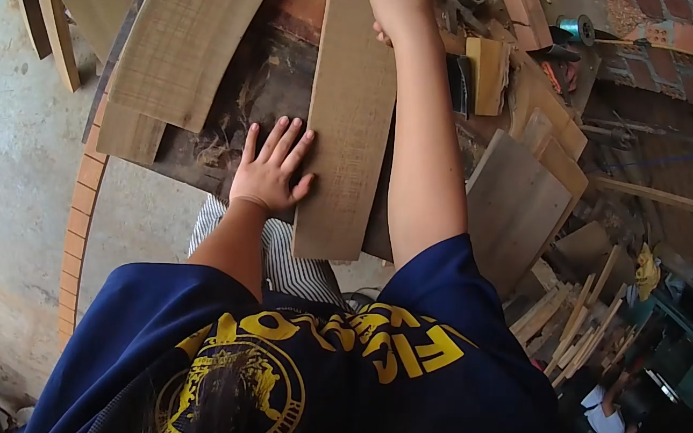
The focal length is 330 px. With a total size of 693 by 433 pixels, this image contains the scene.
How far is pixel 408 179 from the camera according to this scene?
1.063 feet

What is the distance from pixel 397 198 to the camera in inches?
13.50

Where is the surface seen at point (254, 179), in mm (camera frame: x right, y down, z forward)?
(-132, -53, 465)

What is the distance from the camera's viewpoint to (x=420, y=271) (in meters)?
0.316

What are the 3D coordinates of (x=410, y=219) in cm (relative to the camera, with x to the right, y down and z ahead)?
(6.5, 0.3, 33.0)

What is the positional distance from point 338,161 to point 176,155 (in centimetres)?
24.9

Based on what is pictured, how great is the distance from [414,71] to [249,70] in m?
0.255

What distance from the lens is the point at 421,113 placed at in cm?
29.8

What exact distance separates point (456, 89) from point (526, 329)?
128.8cm

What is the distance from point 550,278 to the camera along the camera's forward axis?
1.397 metres

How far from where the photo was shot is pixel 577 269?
58.54 inches

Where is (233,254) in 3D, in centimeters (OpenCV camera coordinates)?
(-10.9, 3.7, 30.6)

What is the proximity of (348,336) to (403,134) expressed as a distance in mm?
199

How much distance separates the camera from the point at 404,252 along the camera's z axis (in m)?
0.344

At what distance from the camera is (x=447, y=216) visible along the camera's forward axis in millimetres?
313

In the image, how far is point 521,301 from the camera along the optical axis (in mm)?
2127

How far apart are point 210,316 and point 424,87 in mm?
267

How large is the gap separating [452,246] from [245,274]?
199 millimetres
